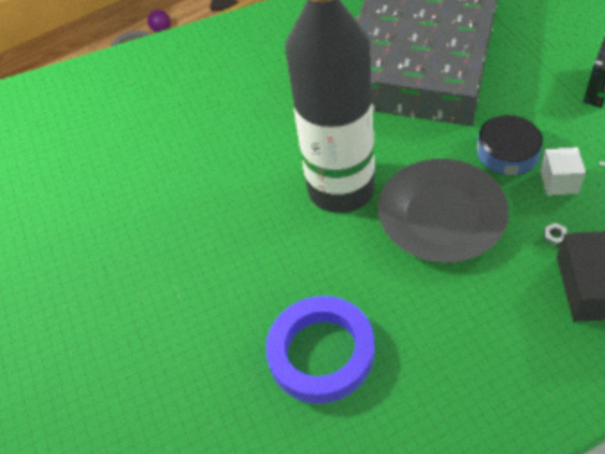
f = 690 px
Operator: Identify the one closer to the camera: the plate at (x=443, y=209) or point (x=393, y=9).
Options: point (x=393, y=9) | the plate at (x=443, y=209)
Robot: the plate at (x=443, y=209)
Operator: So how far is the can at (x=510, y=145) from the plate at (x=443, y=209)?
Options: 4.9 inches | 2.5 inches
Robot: 4.9 inches
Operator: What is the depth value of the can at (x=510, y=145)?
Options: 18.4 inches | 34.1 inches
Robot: 34.1 inches
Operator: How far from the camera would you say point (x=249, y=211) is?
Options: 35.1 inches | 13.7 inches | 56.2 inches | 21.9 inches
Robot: 35.1 inches
